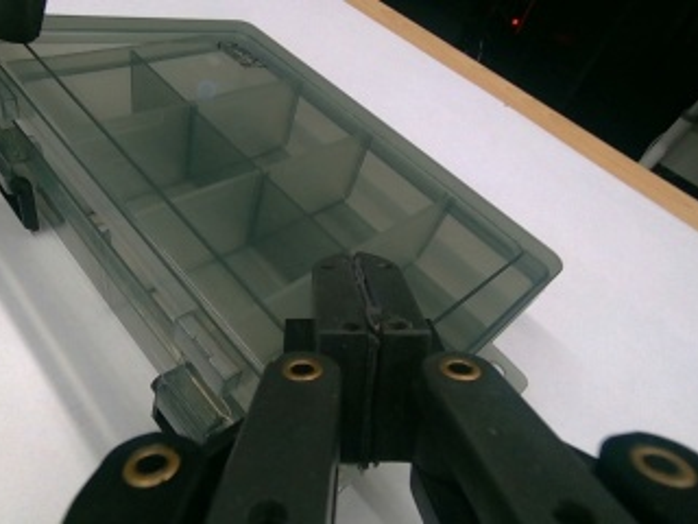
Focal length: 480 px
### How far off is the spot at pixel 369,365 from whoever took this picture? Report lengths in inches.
Estimated at 3.1 in.

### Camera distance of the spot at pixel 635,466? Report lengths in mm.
It's roughly 56 mm from the lens.

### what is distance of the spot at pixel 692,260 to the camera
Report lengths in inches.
Its depth is about 12.1 in.

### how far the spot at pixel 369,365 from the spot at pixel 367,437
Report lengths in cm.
approx 1.3 cm

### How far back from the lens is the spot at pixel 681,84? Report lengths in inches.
About 57.9 in.

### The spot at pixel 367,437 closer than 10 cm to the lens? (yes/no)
Yes.

